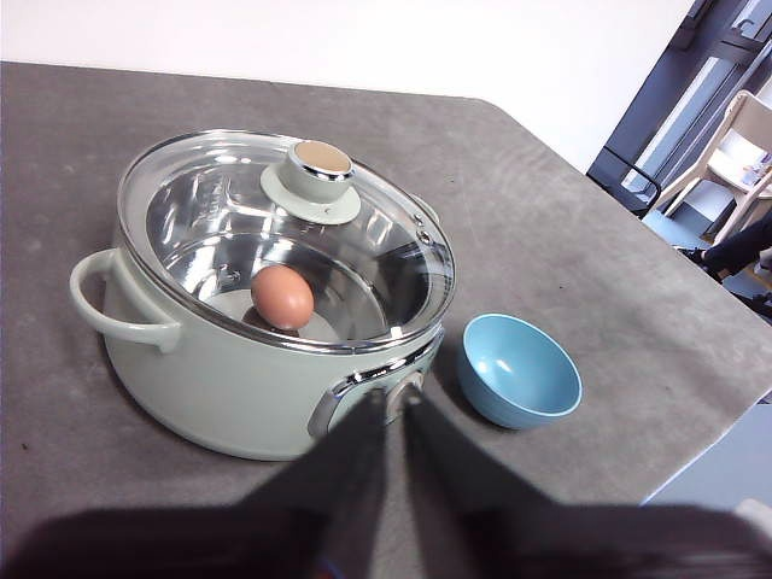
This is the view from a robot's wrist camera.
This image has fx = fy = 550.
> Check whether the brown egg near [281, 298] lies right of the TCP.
No
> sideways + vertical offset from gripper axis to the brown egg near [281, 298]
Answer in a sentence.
In the gripper's own frame, pointing the fingers straight at the brown egg near [281, 298] calls for a shift of 84 mm left and 76 mm down.
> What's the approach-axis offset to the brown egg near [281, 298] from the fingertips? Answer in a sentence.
The gripper's remaining advance to be level with the brown egg near [281, 298] is 263 mm.
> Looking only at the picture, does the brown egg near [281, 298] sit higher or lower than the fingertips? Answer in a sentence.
In the picture, the brown egg near [281, 298] appears higher than the fingertips.
